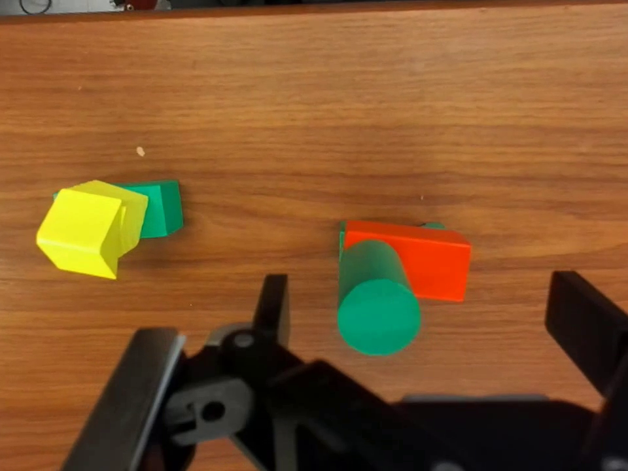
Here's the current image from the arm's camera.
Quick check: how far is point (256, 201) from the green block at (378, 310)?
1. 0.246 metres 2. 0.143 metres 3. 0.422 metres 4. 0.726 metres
2. 0.143 metres
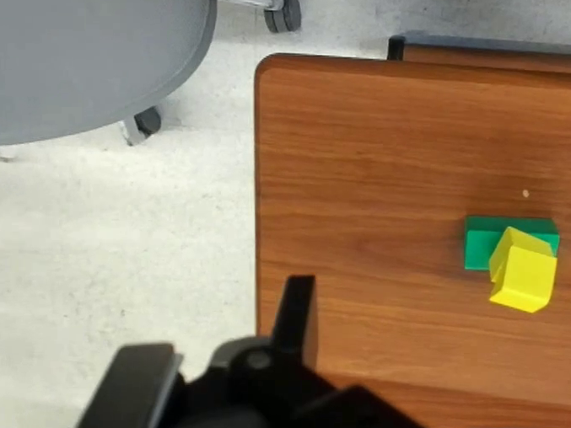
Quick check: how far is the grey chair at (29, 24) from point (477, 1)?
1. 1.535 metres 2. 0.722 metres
2. 0.722 metres
